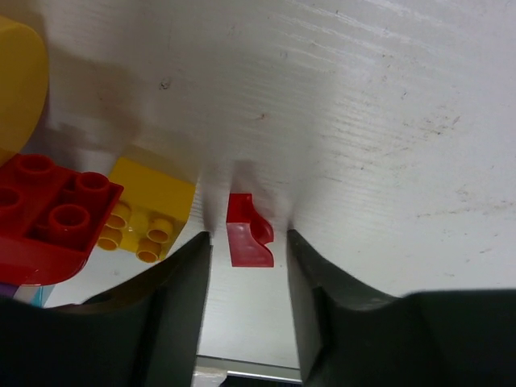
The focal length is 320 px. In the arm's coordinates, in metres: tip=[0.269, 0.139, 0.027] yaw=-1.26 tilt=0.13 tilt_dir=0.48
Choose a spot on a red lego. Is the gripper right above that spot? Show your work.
Red lego: pixel (47, 251)
Spot straight below the gripper: (248, 236)
Offset right in the picture ≈ -0.048 m
Offset up in the picture ≈ 0.051 m, ignoring height (the point only appears below the landing spot because of the viewpoint)
Picture right, in the arm's axes = (cos(yaw), sin(yaw)) = (cos(-1.26), sin(-1.26)) = (0.306, -0.952)
Picture up, in the arm's axes = (-sin(yaw), cos(yaw)) = (0.952, 0.306)
Move = offset right · picture right + offset up · picture up = -0.048 · (0.306, -0.952) + 0.051 · (0.952, 0.306) = (0.034, 0.061) m
New position = tip + move = (0.269, 0.139) + (0.034, 0.061) = (0.303, 0.200) m
Distance to move = √(0.034² + 0.061²) = 0.070 m
Lined up (within 0.02 m)? 0.070 ≥ 0.02, so no
